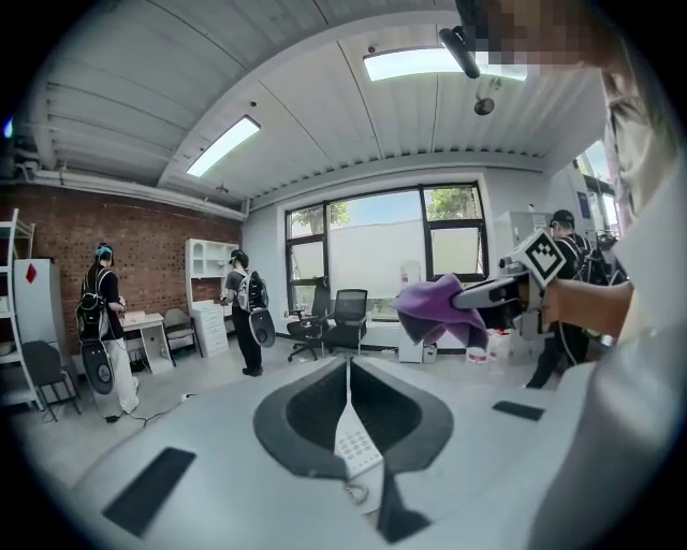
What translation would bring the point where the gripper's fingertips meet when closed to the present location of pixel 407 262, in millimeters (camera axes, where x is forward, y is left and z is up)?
(1901, -787, 224)

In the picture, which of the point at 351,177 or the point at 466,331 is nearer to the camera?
the point at 466,331

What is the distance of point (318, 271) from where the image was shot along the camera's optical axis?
3186mm

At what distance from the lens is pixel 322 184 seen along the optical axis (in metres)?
2.567

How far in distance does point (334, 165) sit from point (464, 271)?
271.3cm

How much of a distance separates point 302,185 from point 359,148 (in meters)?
1.268

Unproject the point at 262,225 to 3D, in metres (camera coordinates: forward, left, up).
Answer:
(3.236, 1.847, 1.123)

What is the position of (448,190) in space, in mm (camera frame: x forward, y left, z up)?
(2253, -1711, 1431)

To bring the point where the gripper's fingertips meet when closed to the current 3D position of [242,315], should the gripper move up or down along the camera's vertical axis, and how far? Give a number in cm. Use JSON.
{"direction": "down", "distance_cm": 40.7}

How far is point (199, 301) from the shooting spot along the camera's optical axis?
95.14 inches

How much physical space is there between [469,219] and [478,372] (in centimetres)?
221.1

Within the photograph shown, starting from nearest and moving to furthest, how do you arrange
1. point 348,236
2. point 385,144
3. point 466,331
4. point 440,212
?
point 466,331 < point 385,144 < point 440,212 < point 348,236

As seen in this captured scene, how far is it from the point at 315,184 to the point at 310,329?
2438 millimetres

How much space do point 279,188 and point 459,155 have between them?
3.254 m

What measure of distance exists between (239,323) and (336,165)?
8.884 ft

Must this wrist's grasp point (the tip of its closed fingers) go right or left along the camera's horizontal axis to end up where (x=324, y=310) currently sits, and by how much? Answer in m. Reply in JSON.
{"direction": "left", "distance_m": 0.332}

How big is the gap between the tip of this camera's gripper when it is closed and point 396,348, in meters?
2.561

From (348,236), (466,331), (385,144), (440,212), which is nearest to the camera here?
(466,331)

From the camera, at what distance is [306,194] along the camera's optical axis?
9.208ft

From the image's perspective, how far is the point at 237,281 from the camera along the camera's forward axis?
5.340ft

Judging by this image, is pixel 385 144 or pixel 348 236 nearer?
pixel 385 144

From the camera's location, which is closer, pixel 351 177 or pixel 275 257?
pixel 351 177

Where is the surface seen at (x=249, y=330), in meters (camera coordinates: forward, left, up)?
(1.683, 1.139, -0.645)

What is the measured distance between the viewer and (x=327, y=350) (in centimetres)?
247.2

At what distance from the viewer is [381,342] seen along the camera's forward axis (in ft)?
7.852

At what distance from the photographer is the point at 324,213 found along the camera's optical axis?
9.792 ft

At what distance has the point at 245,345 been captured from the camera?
168.3 cm
